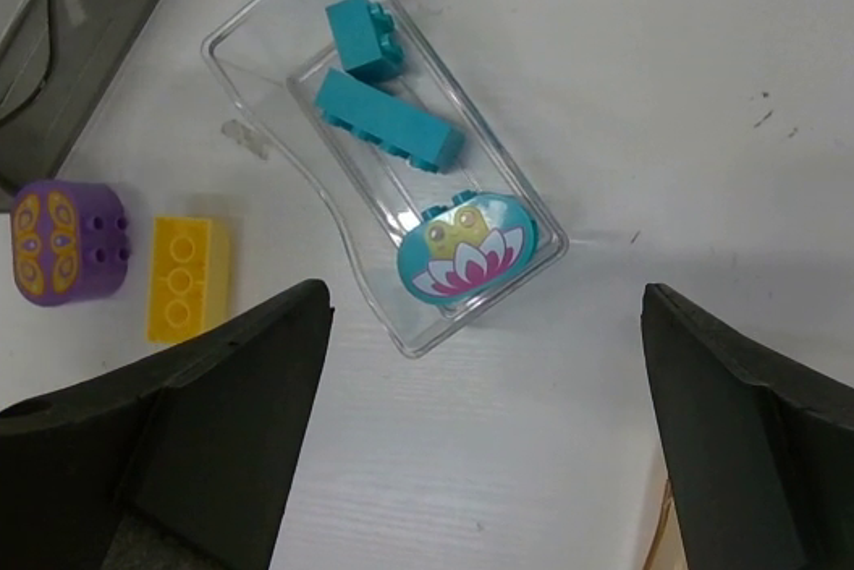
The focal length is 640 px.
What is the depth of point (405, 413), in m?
0.315
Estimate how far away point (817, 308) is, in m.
0.290
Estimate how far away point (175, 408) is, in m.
0.082
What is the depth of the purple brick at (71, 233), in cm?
31.5
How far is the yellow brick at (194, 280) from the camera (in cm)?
30.3
